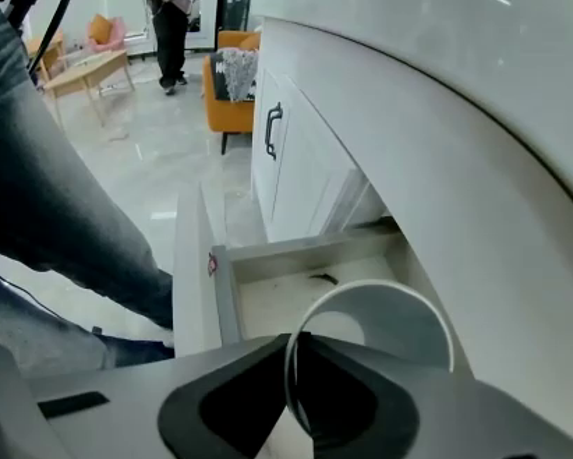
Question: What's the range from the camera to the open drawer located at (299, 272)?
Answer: About 26.3 cm

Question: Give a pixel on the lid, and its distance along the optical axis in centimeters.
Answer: Lid not found

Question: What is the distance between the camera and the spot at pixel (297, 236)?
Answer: About 40.4 cm

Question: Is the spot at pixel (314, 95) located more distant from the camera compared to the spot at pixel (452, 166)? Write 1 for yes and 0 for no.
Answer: 1

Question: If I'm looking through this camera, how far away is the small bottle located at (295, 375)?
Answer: Small bottle not visible

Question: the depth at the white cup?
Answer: About 12.1 cm

